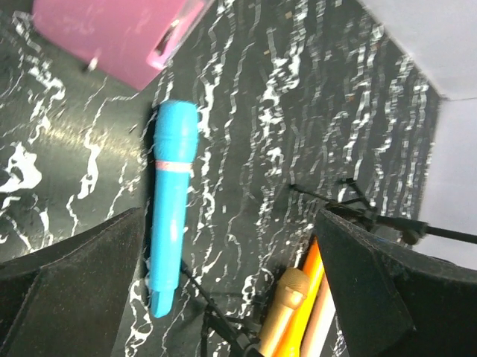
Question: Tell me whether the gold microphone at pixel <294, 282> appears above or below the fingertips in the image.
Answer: In the image, the gold microphone at pixel <294, 282> is below the fingertips.

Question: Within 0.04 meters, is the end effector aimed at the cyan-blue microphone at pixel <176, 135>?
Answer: No

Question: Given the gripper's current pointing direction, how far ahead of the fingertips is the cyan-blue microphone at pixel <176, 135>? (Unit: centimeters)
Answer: The cyan-blue microphone at pixel <176, 135> is 13.6 centimeters ahead.

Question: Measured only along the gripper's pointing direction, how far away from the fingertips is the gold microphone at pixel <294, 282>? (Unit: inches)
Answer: 3.1 inches or so.

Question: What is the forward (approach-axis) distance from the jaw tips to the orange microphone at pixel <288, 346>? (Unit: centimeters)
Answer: Roughly 0.7 centimeters.

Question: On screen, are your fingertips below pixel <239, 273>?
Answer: No.

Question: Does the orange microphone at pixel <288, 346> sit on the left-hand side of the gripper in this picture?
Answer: No

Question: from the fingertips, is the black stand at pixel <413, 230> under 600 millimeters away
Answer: Yes

